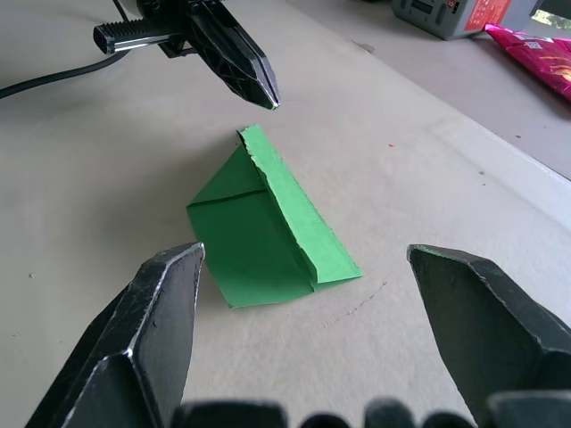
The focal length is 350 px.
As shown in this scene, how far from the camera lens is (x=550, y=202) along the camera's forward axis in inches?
9.78

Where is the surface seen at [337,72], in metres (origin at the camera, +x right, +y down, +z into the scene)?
(0.054, -0.145, 0.360)

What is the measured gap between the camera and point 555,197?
0.832 ft

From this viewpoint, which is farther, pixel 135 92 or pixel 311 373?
pixel 135 92

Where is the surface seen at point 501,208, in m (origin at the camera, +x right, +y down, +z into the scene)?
(0.148, -0.003, 0.238)

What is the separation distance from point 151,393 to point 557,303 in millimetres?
211

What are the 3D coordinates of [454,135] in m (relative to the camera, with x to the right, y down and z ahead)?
(0.145, -0.066, 0.298)

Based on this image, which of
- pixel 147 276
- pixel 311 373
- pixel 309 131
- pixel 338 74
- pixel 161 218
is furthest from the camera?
pixel 338 74

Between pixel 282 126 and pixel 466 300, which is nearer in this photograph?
pixel 466 300

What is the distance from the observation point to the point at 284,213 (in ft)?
0.68

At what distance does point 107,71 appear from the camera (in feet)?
1.02

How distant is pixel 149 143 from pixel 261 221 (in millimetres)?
112

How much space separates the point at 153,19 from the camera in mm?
213

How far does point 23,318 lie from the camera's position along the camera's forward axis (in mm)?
157

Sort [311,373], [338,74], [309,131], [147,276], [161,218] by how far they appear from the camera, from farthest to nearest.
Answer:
[338,74]
[309,131]
[161,218]
[311,373]
[147,276]

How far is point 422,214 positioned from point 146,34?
7.98 inches

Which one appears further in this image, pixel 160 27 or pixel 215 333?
pixel 160 27

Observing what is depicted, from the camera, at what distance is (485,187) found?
0.25 meters

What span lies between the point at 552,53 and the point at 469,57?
0.297ft

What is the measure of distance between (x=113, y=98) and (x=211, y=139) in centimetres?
9.8

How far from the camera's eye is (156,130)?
10.29 inches

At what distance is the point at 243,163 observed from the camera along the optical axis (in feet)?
0.78

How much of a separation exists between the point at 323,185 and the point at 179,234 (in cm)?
9.7
